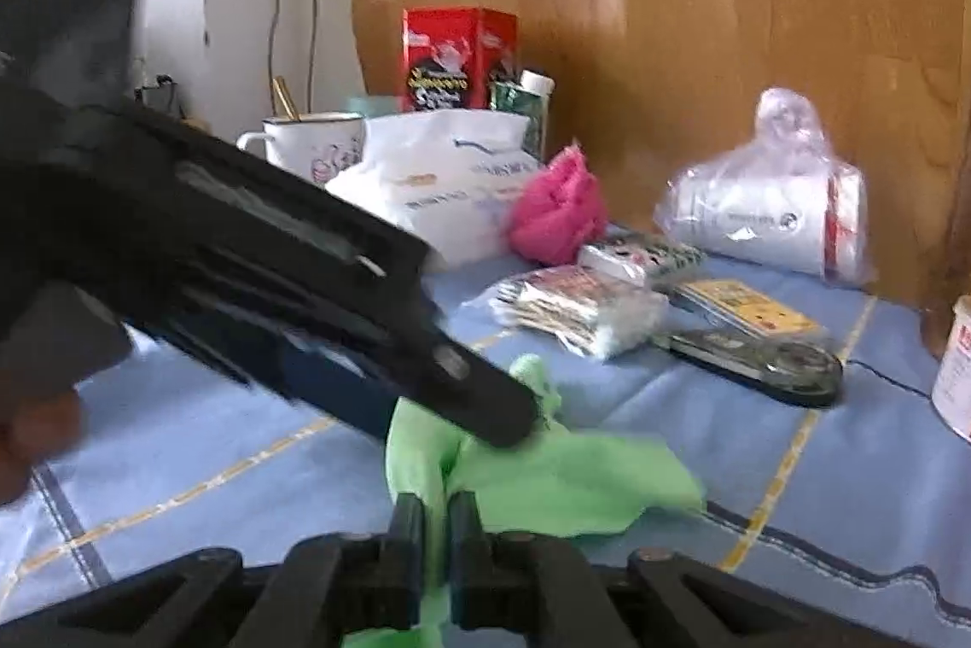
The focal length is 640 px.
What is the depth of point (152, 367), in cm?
27.5
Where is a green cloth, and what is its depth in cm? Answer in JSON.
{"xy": [607, 493], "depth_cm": 18.1}
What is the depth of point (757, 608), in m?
0.07
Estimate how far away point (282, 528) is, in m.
0.19
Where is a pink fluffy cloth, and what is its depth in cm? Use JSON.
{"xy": [559, 215], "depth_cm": 37.4}
